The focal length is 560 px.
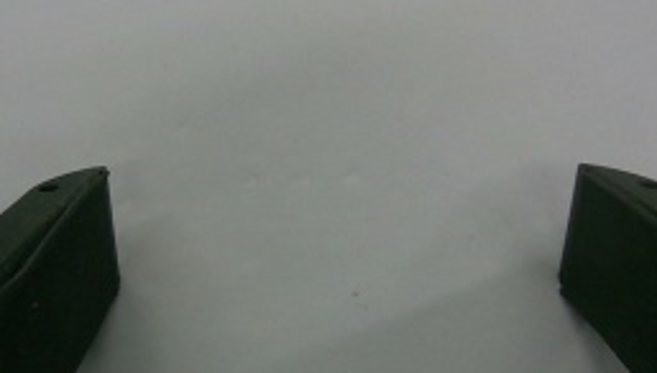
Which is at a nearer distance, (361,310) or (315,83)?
(361,310)

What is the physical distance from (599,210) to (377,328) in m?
0.044

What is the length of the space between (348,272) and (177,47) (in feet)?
0.219

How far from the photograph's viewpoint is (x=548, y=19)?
13.8 cm

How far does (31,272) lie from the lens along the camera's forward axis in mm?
65

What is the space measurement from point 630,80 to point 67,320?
0.127 metres

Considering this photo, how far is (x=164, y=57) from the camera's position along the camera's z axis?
0.417 ft

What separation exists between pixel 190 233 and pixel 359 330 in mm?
38

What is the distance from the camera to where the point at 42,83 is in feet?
0.401

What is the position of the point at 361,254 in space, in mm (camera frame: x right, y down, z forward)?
(6, 13, 110)

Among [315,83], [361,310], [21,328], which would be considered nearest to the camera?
[21,328]

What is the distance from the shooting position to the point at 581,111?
0.415ft

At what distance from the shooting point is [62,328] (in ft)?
0.239

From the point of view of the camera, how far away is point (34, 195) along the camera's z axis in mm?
77

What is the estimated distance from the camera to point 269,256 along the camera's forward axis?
10.9 cm

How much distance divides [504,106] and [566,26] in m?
0.030

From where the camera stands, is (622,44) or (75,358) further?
(622,44)

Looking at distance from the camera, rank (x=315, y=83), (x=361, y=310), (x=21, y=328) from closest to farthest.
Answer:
(x=21, y=328) → (x=361, y=310) → (x=315, y=83)

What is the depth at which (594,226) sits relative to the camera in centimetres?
8.4

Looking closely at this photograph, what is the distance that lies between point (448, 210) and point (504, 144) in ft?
0.067

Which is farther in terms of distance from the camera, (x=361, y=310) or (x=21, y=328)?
(x=361, y=310)

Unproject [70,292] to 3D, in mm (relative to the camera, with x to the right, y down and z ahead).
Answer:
(-35, 14, 74)

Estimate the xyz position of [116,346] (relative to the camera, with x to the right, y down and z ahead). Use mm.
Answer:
(-39, 29, 100)
